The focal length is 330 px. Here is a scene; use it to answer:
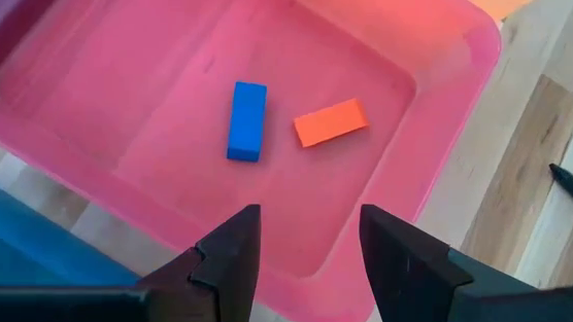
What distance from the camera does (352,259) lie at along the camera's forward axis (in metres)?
0.216

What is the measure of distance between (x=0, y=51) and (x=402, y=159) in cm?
25.6

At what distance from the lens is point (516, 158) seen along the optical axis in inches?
9.56

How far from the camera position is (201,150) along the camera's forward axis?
0.213 m

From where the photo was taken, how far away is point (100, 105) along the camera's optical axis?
0.209 meters

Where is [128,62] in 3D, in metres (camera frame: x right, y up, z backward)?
(-0.102, 0.064, -0.215)

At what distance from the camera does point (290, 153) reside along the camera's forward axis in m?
0.221

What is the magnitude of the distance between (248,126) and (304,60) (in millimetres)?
64

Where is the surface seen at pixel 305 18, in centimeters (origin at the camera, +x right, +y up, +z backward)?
(1.3, 10.1, -23.6)

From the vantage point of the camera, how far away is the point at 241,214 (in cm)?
9.6

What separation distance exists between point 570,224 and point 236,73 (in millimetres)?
263

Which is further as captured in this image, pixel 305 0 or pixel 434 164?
pixel 305 0

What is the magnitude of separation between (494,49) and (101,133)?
23.2 centimetres

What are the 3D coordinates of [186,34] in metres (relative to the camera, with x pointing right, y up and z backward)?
(-0.067, 0.085, -0.222)

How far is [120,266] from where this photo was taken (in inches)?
7.53

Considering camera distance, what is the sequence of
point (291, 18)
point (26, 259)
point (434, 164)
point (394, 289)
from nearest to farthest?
point (394, 289) < point (434, 164) < point (26, 259) < point (291, 18)

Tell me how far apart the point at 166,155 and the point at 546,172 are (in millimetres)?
270

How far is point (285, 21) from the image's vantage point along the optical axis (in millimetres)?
233

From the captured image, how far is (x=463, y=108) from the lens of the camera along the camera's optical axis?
0.172 m

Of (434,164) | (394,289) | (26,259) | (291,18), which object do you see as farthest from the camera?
(291,18)

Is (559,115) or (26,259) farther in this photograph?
(559,115)

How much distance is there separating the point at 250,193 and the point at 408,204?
0.313 feet

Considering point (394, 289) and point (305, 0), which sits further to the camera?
point (305, 0)
